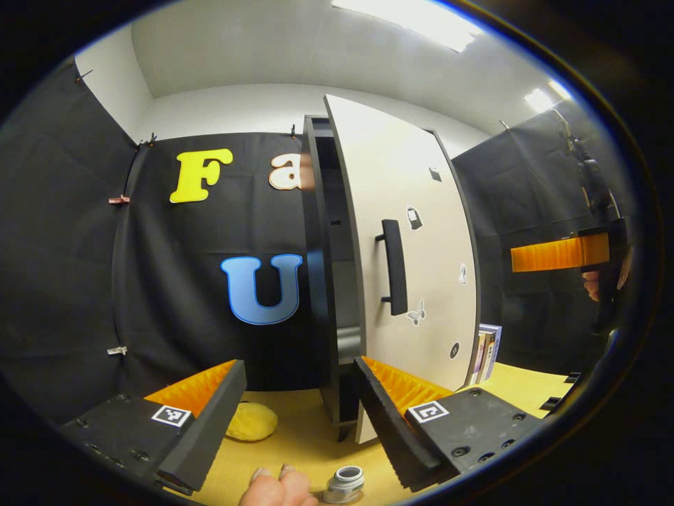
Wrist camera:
Measured in 3D, the distance from point 268,100 to point 312,394 is 77.9 in.
By my estimate, point 232,288 is 34.3 in from the camera.
Along the optical axis, point 268,100 is offset behind point 217,280 by 12.1 in.
The range from the camera to point 288,195 is 40.7 in.
